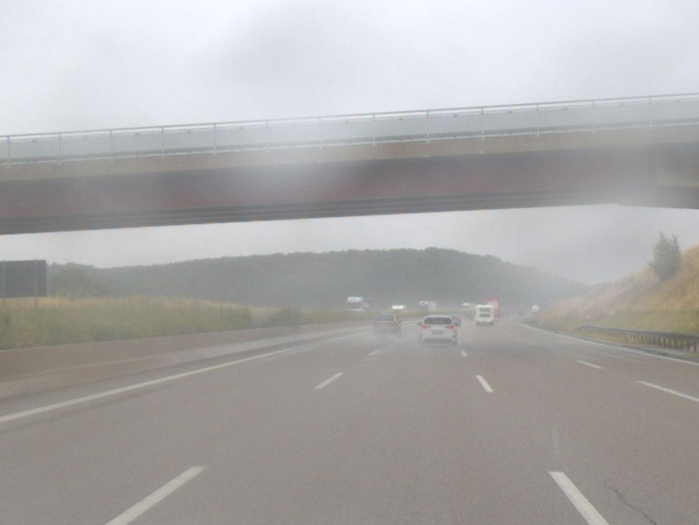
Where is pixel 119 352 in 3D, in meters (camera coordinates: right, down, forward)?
(-5.27, 1.98, 26.00)

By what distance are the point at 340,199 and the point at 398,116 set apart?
4.35 meters

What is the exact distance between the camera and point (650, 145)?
4418cm

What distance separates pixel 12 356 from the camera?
20.0m

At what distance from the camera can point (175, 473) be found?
34.6 feet

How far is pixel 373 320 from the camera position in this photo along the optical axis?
7018cm

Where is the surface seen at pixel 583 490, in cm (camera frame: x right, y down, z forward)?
(202, 188, 937)

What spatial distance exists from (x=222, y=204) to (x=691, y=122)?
20.0 meters

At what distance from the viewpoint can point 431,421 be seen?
1520 centimetres

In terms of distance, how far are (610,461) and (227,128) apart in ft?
123

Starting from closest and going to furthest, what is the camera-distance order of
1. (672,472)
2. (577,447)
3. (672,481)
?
(672,481), (672,472), (577,447)

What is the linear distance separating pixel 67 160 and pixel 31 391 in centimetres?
2989

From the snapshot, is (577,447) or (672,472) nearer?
(672,472)

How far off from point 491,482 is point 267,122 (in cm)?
3788

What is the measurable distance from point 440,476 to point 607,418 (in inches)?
270

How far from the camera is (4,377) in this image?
1926 cm

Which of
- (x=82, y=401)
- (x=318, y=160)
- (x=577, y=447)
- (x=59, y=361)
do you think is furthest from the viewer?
(x=318, y=160)

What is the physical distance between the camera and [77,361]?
76.1 ft

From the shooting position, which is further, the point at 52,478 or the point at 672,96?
the point at 672,96

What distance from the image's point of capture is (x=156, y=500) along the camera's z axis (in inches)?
358

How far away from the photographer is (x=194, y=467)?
433 inches

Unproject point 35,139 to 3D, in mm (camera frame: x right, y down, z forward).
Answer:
(-13252, -4923, 48489)

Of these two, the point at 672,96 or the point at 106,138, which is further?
the point at 106,138
